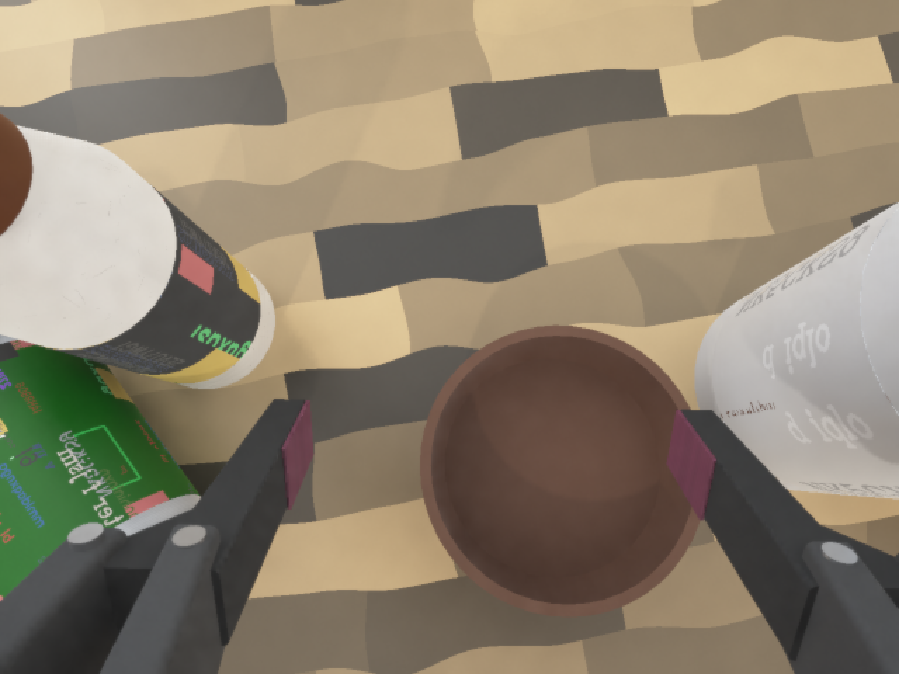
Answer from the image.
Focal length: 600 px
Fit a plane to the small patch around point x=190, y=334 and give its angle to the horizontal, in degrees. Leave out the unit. 90
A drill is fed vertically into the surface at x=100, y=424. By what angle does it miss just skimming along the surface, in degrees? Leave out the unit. 28
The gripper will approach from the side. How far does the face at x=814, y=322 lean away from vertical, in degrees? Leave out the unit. 0
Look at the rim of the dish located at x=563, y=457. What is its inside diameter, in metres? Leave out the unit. 0.074
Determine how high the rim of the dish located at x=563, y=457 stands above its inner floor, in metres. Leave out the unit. 0.021
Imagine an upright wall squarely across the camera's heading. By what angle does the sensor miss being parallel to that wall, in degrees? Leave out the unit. 78
